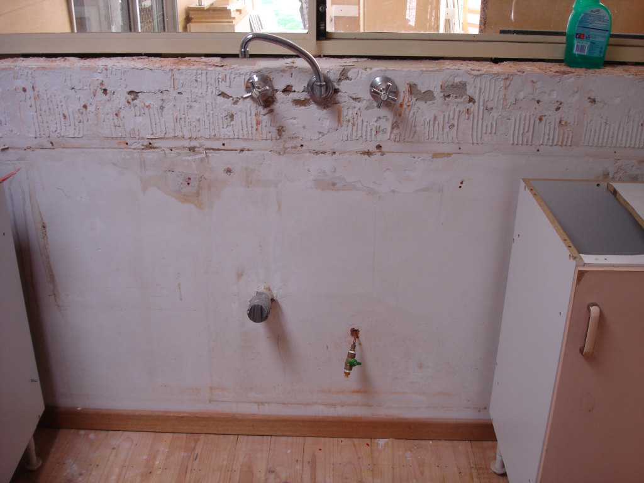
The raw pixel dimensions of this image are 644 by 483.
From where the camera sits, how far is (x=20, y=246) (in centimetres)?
143

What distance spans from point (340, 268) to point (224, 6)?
719mm

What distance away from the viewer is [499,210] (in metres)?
1.35

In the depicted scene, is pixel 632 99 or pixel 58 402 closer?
pixel 632 99

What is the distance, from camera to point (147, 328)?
1511 millimetres

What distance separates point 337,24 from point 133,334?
100cm

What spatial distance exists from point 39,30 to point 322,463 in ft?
4.50

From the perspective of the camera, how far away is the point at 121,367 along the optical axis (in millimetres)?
1565

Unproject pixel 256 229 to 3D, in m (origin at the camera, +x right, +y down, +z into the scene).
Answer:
(-0.17, -0.03, 1.39)

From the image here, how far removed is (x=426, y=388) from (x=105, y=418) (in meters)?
0.97

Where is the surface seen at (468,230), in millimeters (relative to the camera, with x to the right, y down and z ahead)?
(376, -28, 1372)

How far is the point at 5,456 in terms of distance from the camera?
1.29m

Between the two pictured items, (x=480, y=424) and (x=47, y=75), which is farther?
(x=480, y=424)

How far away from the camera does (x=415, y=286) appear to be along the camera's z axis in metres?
1.44

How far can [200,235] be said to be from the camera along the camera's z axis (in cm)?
140

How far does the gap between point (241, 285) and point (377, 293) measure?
37 centimetres

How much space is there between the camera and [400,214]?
1360 millimetres

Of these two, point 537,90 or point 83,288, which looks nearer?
point 537,90

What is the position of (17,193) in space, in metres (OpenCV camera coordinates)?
(-0.78, -0.12, 1.37)

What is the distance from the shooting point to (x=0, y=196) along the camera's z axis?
49.6 inches

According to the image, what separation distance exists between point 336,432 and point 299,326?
0.37 m
